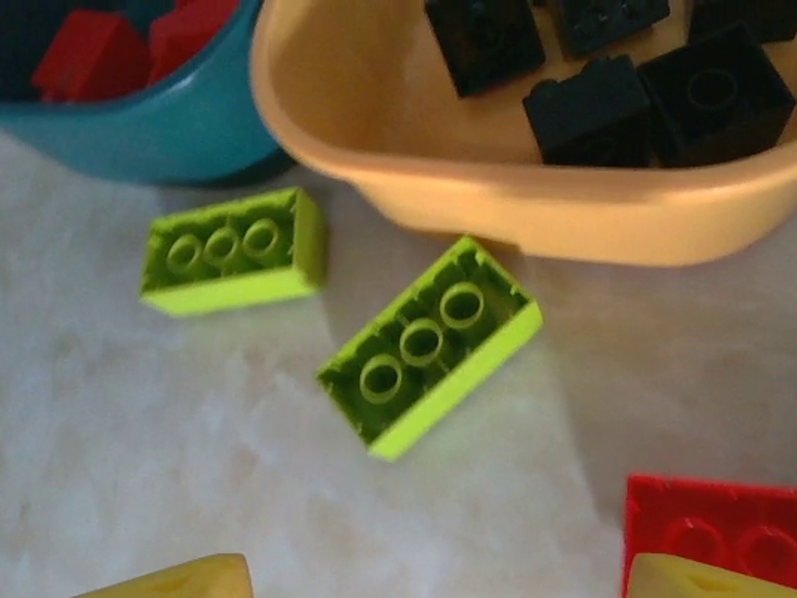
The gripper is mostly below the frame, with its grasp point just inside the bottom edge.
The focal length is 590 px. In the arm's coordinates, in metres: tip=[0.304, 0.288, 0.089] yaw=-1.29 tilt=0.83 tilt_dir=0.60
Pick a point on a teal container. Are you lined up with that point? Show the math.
Teal container: pixel (191, 130)
Where the gripper would land if it went straight down: (530, 572)
Error right in the image: about -0.093 m
Error up in the image: about 0.136 m
Image right, in the arm's axes = (cos(yaw), sin(yaw)) = (cos(-1.29), sin(-1.29)) = (0.277, -0.961)
Image up, in the arm's axes = (-sin(yaw), cos(yaw)) = (0.961, 0.277)
Move = error right * image right + error up * image up = -0.093 * (0.277, -0.961) + 0.136 * (0.961, 0.277) = (0.105, 0.127) m
New position = tip + move = (0.304, 0.288) + (0.105, 0.127) = (0.409, 0.415) m
Length of the move = sqrt(0.105^2 + 0.127^2) = 0.165 m
Lined up (within 0.02 m)? 0.165 >= 0.02, so no
